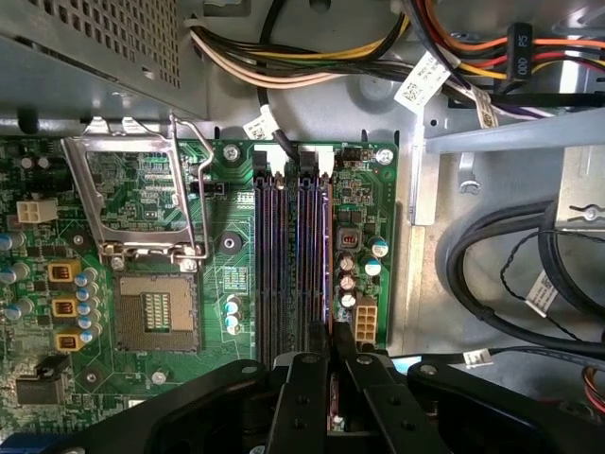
Of left or right, which half of the picture lacks the open CPU socket?
a: left
b: right
b
Asked which side of the open CPU socket the ram is on, which answer would be the truth, right or left?
a: right
b: left
a
